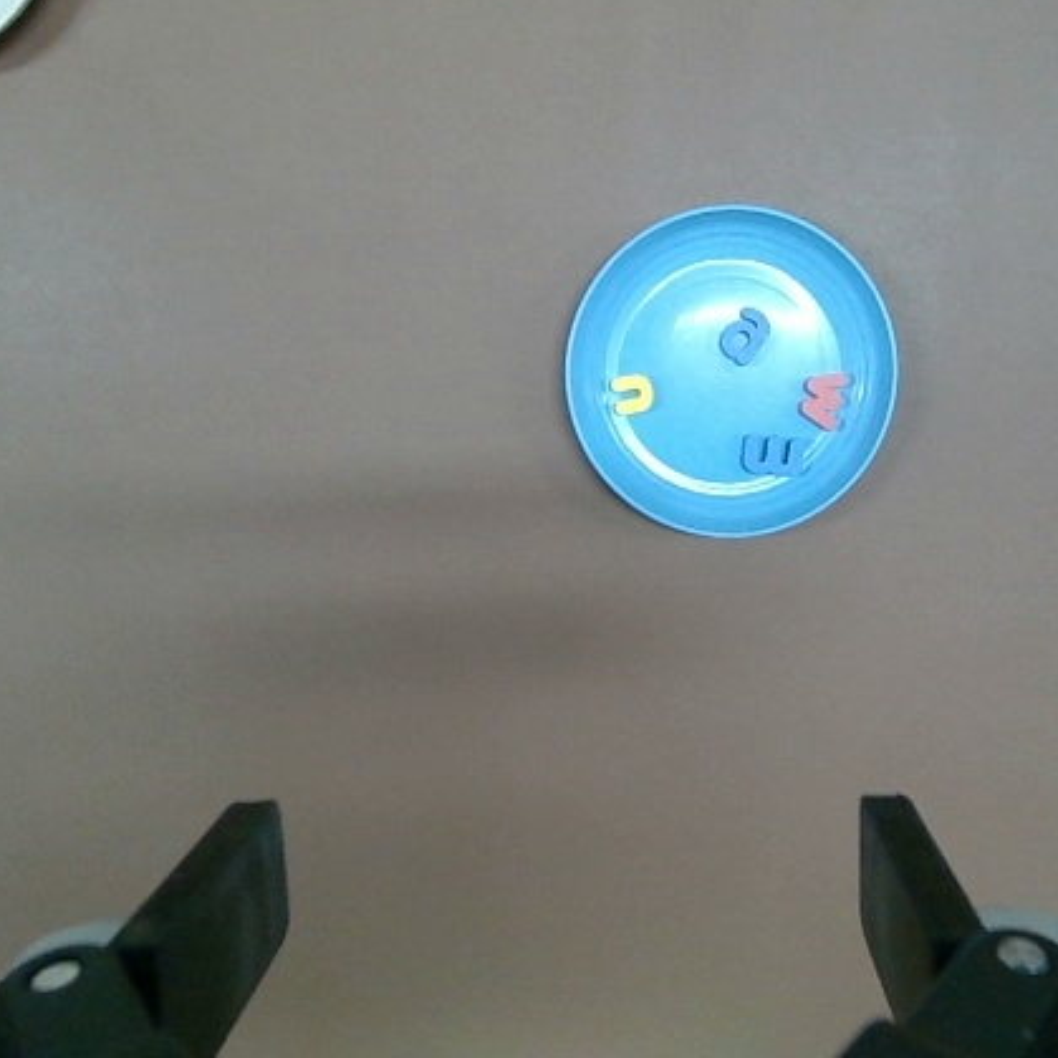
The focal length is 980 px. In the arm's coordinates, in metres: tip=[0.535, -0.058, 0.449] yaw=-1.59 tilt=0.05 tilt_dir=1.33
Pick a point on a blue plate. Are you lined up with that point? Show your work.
Blue plate: pixel (685, 491)
Going straight down, the gripper lands at: (652, 478)
Gap right in the image ≈ 0.020 m
Gap up in the image ≈ -0.009 m
Image right, in the arm's axes = (cos(yaw), sin(yaw)) = (cos(-1.59), sin(-1.59)) = (-0.019, -1.000)
Image up, in the arm's axes = (-sin(yaw), cos(yaw)) = (1.000, -0.019)
Move = gap right · image right + gap up · image up = 0.020 · (-0.019, -1.000) + (-0.009) · (1.000, -0.019) = (-0.009, -0.020) m
Goal = tip + move = (0.535, -0.058) + (-0.009, -0.020) = (0.526, -0.078) m
Length of the move = √((-0.009)² + (-0.020)²) = 0.022 m
Lined up (within 0.02 m)? 0.022 ≥ 0.02, so no
